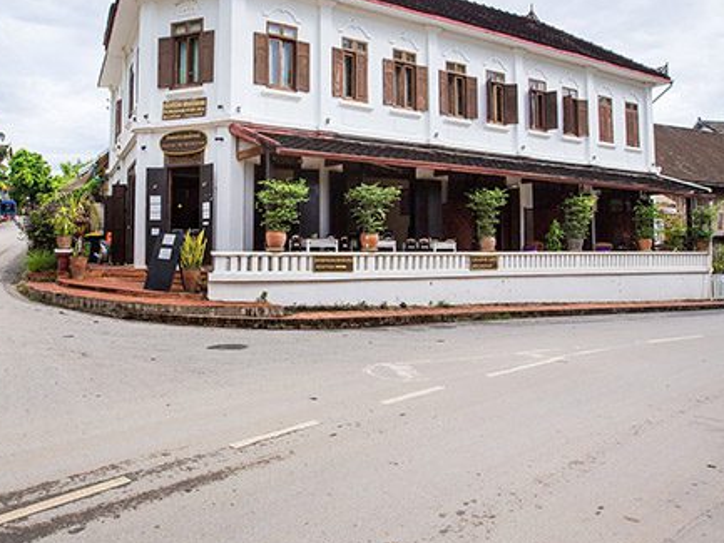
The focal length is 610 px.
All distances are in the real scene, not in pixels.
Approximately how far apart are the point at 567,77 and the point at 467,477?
19.3 meters

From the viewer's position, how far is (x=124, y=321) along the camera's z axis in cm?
1011

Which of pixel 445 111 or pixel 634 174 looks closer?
pixel 445 111

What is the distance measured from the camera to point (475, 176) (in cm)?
1744

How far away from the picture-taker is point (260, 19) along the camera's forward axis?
13.9 m

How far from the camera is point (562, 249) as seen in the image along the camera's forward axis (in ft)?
60.3

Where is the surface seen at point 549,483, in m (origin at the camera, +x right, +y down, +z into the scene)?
(1.17, 1.34, 4.24)

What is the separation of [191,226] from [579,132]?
13.6 metres

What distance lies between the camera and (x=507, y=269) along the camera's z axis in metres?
15.0

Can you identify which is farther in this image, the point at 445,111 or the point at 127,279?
the point at 445,111

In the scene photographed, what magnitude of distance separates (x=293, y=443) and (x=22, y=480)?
186 cm

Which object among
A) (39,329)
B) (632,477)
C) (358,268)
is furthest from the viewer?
(358,268)

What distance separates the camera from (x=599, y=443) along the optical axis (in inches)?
202

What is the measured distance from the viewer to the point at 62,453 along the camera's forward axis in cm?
420

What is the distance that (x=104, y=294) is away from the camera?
11.3 metres

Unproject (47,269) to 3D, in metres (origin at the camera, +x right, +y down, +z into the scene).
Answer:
(-7.98, -0.05, 14.62)

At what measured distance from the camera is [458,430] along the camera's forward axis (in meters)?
5.23

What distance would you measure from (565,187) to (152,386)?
54.0 feet

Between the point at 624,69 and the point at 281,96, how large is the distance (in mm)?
13785

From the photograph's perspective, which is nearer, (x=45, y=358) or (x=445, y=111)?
(x=45, y=358)

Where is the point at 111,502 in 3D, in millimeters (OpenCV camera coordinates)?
(-1463, 1323, 3519)

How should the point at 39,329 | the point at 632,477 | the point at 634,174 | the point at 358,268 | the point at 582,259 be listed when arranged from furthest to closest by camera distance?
the point at 634,174 > the point at 582,259 > the point at 358,268 > the point at 39,329 > the point at 632,477

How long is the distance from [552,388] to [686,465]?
2.10 metres
